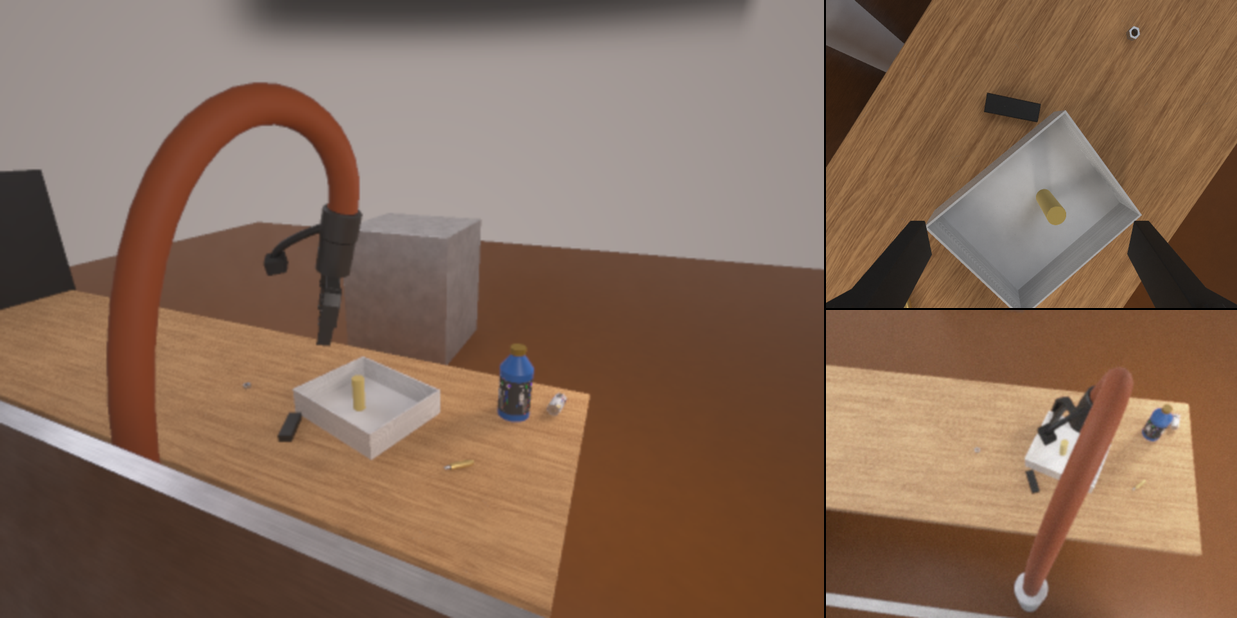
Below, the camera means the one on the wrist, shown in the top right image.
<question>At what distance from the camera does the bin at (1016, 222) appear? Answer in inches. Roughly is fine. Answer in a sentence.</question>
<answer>The camera is separated from the bin at (1016, 222) by 14 in.</answer>
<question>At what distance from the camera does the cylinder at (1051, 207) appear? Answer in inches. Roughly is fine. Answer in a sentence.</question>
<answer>The camera is separated from the cylinder at (1051, 207) by 11 in.</answer>
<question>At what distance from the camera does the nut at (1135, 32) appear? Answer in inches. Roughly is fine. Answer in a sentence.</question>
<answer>The camera is separated from the nut at (1135, 32) by 13 in.</answer>
